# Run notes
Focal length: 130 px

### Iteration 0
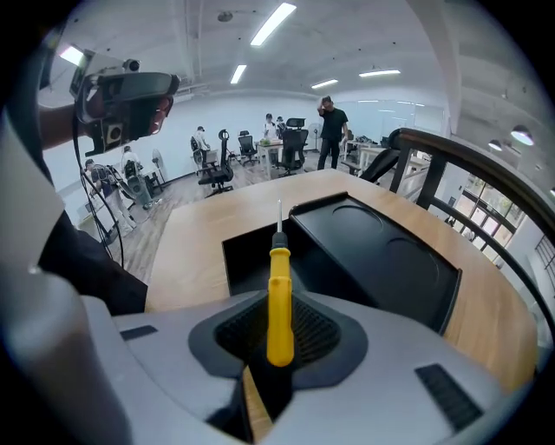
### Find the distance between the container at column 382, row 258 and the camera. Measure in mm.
134

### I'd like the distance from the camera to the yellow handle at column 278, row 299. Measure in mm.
102

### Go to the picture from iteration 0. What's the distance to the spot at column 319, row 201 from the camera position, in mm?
230


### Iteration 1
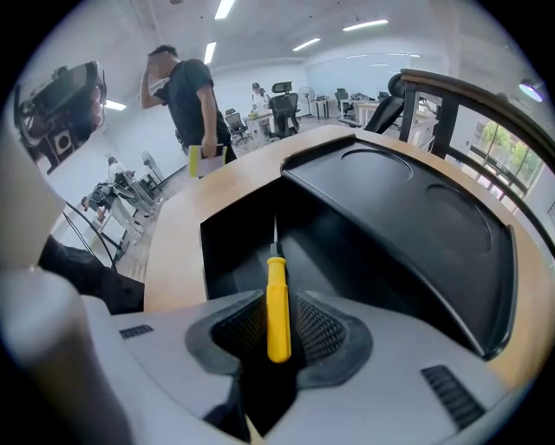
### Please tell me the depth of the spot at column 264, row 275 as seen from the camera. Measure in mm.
140

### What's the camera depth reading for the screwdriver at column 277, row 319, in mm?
97

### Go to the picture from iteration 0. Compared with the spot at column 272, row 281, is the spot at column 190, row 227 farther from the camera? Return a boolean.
true

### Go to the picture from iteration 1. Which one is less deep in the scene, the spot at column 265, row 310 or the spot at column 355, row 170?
spot at column 265, row 310

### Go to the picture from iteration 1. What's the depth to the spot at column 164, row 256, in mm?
210

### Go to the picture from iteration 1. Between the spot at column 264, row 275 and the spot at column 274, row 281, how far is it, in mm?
35

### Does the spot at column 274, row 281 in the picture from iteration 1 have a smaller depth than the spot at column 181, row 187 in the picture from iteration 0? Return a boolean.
true

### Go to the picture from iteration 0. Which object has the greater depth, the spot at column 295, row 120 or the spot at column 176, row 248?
spot at column 295, row 120

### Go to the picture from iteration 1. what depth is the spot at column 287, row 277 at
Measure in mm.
132

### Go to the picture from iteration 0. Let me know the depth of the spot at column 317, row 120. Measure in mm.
4635

